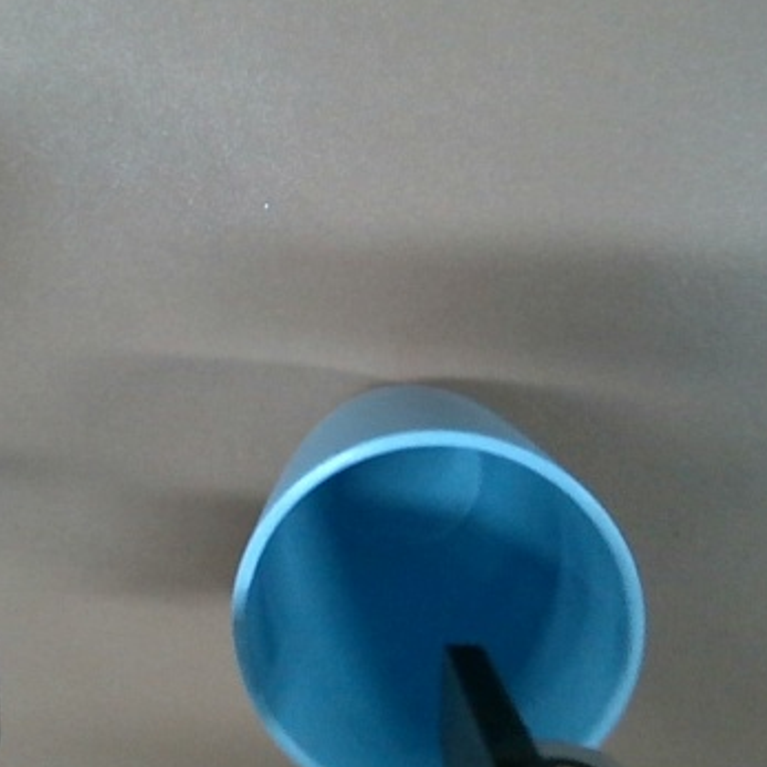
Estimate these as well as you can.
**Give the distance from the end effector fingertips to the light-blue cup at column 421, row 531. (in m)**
About 0.118 m.

